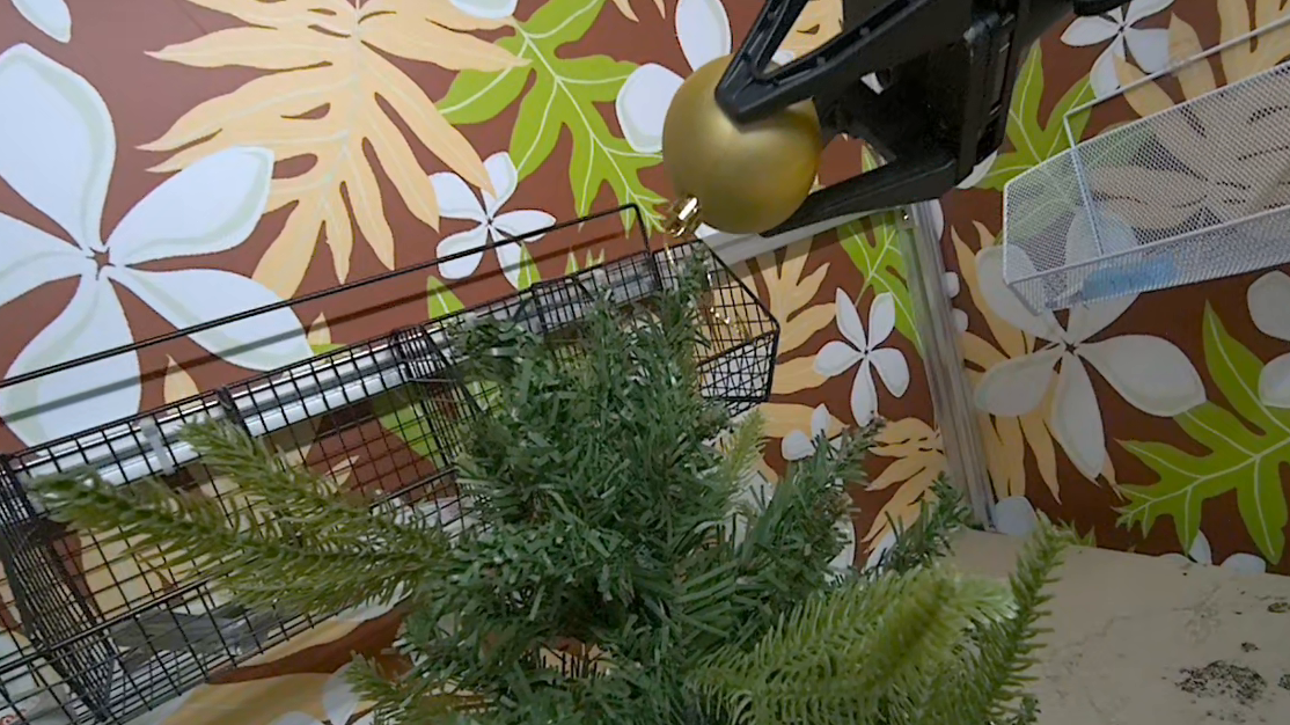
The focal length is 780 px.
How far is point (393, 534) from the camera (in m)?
0.226
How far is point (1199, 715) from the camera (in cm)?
55.1
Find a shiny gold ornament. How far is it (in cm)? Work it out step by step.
Location: (741, 169)
Endpoints: (664, 144), (822, 144)
Size in pixels = 822 - 664 = 158 px
True size ~ 5.4 cm
Distance from the camera = focal length * true size / size in pixels = 780 * 5.4 / 158 = 26.7 cm
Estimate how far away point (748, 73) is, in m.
0.251
